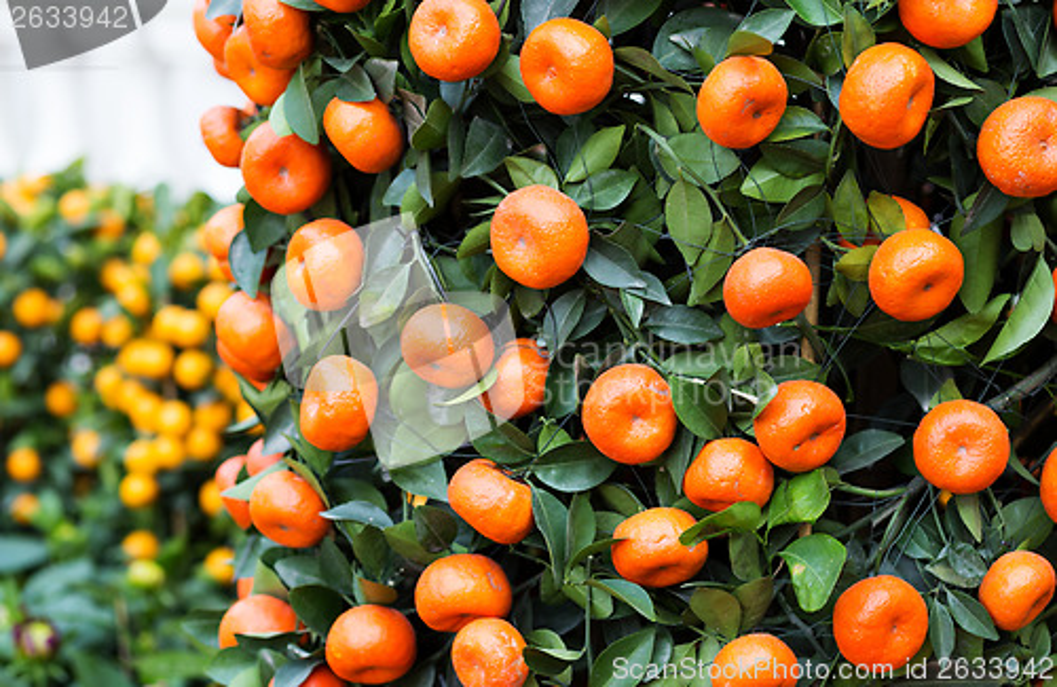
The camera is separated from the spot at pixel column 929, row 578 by 696 mm.
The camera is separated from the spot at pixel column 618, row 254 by 686 mm.
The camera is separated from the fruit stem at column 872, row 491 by 689 mm.
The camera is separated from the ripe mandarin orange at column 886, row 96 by 638 mm.
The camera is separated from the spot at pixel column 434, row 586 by 694 mm.
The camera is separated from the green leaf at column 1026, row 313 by 674 mm.
